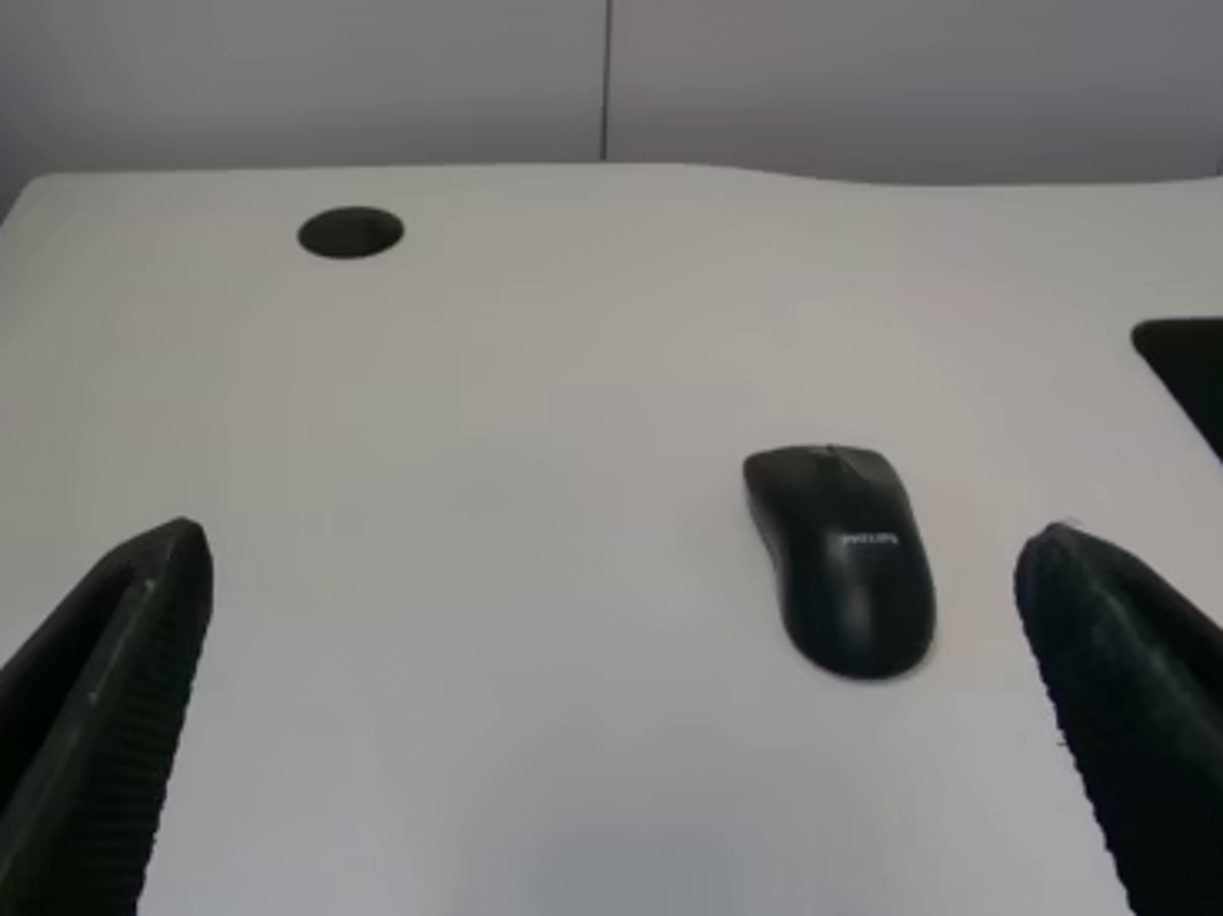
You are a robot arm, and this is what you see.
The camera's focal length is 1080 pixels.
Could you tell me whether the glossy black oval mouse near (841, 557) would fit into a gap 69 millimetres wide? Yes.
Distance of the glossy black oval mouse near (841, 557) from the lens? ~381 millimetres.
